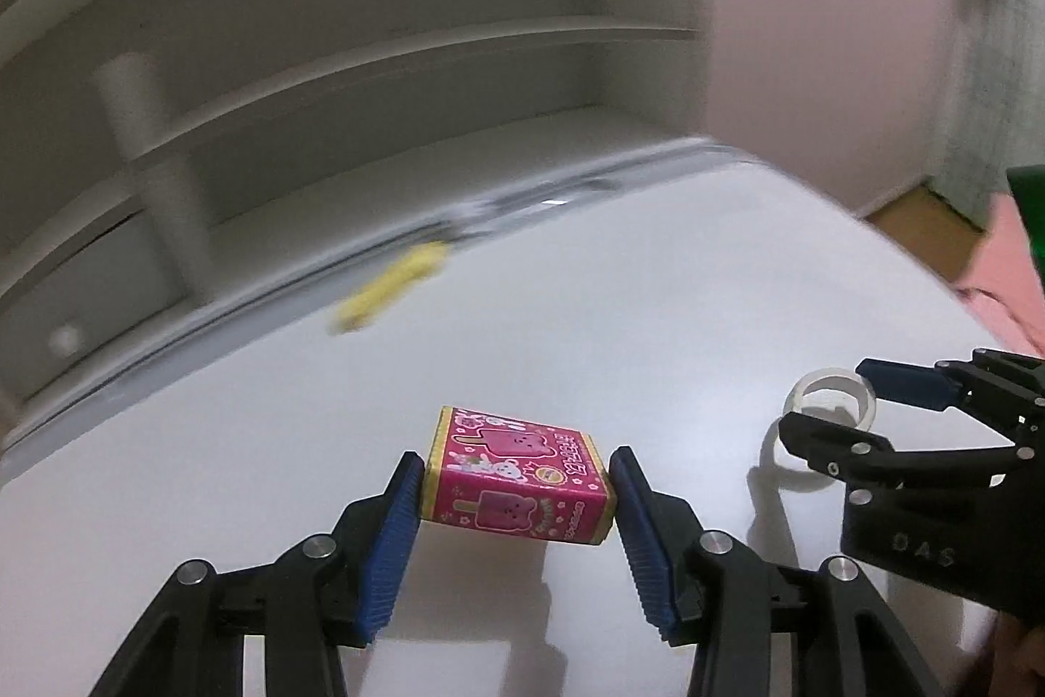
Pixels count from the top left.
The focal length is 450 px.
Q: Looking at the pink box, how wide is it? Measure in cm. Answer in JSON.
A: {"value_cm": 5}
